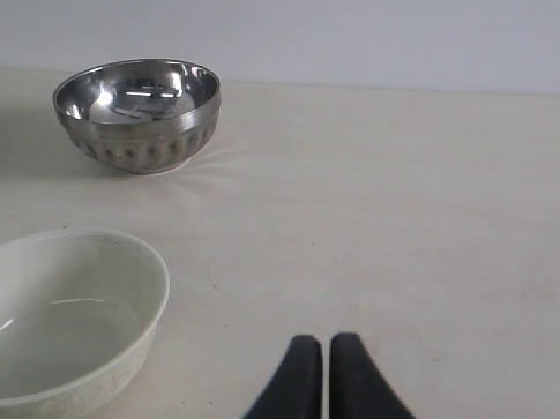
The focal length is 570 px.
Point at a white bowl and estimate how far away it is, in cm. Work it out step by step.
Location: (64, 306)
Opposite edges: (65, 230), (65, 418)
Size in the image = 418 − 230 = 188 px
True size ≈ 11.0 cm
Depth = focal length × true size ÷ size in the image = 570 × 11.0 ÷ 188 = 33.4 cm
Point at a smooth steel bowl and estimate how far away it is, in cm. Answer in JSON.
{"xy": [139, 124], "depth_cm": 45.1}
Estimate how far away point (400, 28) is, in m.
0.623
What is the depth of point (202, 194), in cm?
48.3
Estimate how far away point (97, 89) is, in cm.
52.5
